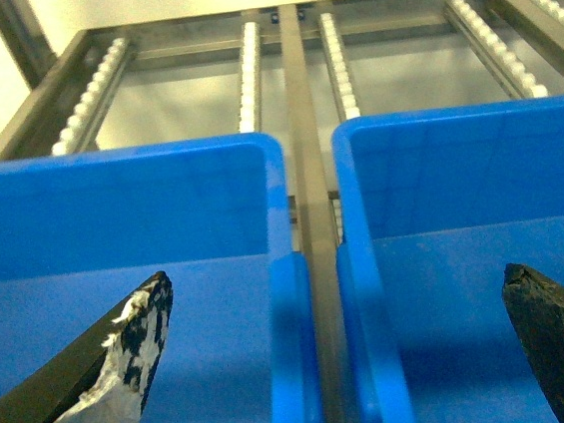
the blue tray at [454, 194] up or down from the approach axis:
down
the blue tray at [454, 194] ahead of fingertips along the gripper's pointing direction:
0.266 m
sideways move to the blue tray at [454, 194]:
right 0.136 m
